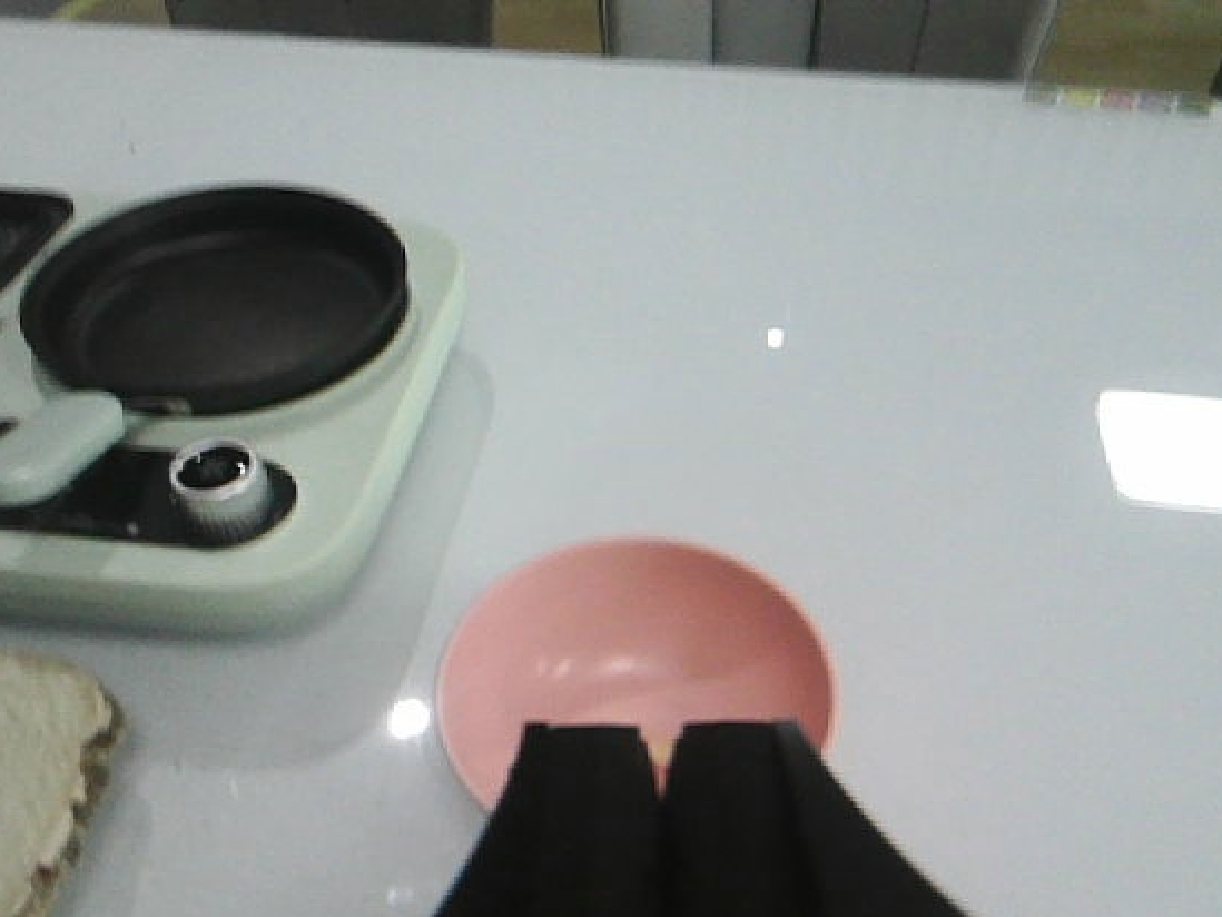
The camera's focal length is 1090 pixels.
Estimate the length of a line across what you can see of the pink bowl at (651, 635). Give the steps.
Physical size ≈ 13.1 cm
Edge pixels: (439, 692), (812, 628)
Size in the image = √((812 - 439)² + (692 - 628)²) = 378 px
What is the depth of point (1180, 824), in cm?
40.1
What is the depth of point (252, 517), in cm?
41.0
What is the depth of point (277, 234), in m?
0.550
